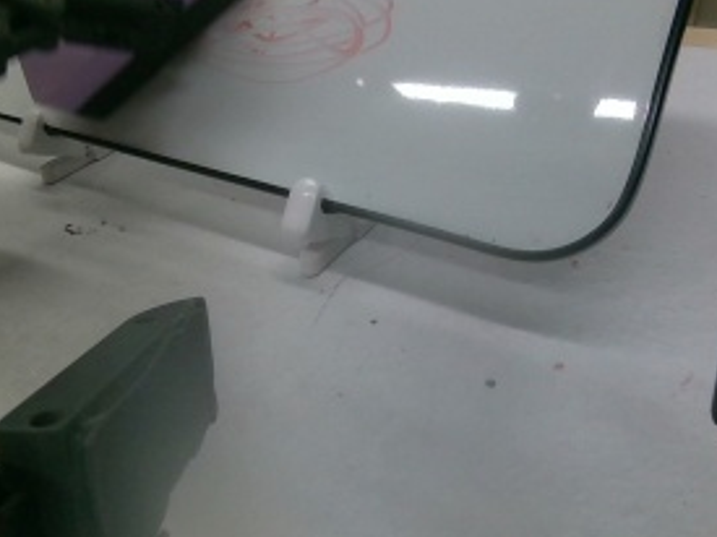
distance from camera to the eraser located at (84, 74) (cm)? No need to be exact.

26 cm from the camera.

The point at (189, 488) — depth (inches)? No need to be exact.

It's 6 in away.

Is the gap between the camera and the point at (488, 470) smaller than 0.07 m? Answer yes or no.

No

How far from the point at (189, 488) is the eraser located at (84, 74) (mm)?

It's about 190 mm.

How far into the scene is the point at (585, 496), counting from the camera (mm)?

The depth is 136 mm.

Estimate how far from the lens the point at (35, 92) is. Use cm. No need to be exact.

That's 29 cm.

